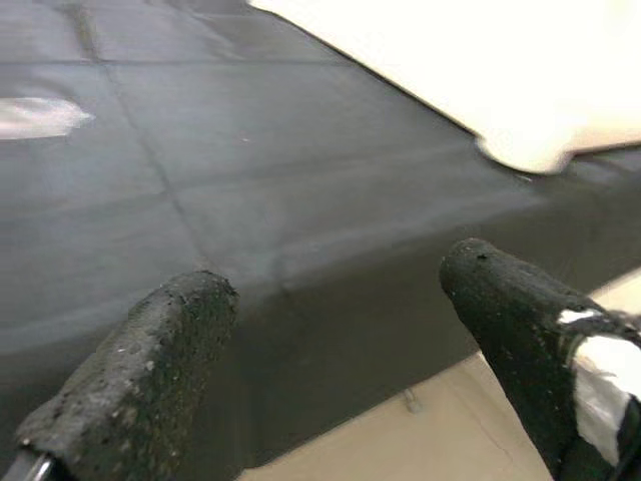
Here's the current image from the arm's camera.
Of the two, the point at (141, 219) and the point at (586, 227), the one nearest the camera is the point at (141, 219).
The depth at the point at (143, 243) is 0.179 m.
From the camera's viewpoint, the closer of the point at (515, 172) and the point at (56, 34) is the point at (515, 172).
The distance between the lens and the point at (344, 322) is 0.192 m.
In the real scene, the point at (344, 322) and the point at (141, 219) are separated by 0.107 m, point to point.
